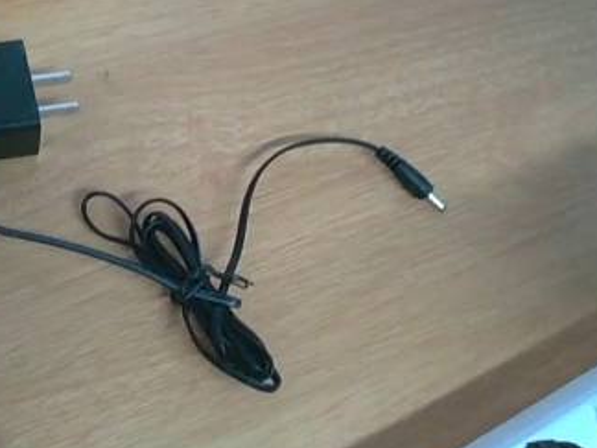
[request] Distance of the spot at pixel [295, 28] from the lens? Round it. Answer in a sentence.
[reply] In camera coordinates, the spot at pixel [295, 28] has a depth of 31 cm.
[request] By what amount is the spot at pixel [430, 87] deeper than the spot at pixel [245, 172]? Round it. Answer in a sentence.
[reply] Measured from the camera, the spot at pixel [430, 87] sits behind the spot at pixel [245, 172] by 5 cm.
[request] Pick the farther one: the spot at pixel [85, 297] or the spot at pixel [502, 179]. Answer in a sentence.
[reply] In this photo, of the spot at pixel [85, 297] and the spot at pixel [502, 179], the more distant one is the spot at pixel [502, 179].
